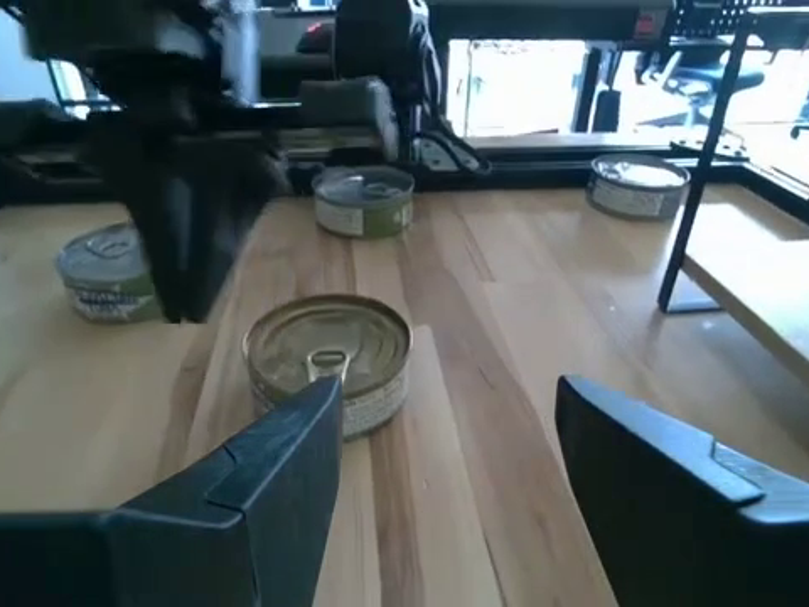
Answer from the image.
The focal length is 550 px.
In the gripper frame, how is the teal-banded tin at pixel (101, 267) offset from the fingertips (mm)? 202 mm left, 42 mm down, 232 mm forward
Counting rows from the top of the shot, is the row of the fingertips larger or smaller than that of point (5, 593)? smaller
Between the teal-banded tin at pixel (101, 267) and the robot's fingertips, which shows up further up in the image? the teal-banded tin at pixel (101, 267)
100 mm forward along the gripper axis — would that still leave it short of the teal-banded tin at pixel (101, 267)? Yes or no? yes
